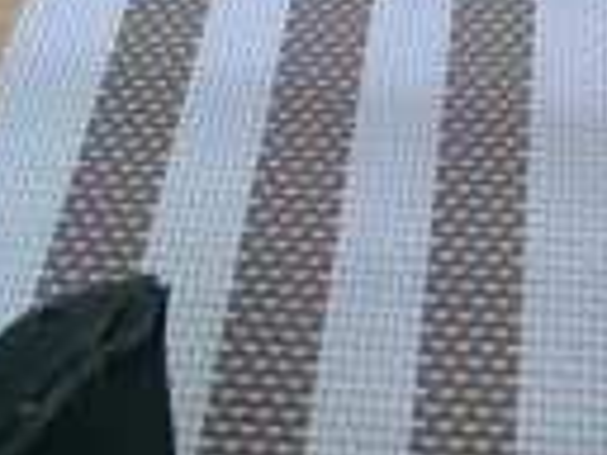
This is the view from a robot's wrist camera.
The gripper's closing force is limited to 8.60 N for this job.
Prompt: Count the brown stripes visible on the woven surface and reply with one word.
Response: Three

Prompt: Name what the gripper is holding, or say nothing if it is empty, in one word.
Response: Nothing

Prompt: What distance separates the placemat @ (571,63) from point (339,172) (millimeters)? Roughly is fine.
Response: 36 mm

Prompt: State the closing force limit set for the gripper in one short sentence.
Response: The closing force limit is 8.60 N.

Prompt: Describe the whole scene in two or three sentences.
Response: A woven mat with alternating brown and pale bluish-white stripes fills most of the view. A dark, pointed part, probably a gripper finger, enters from the lower left. A small patch of tan surface shows at the top left corner.

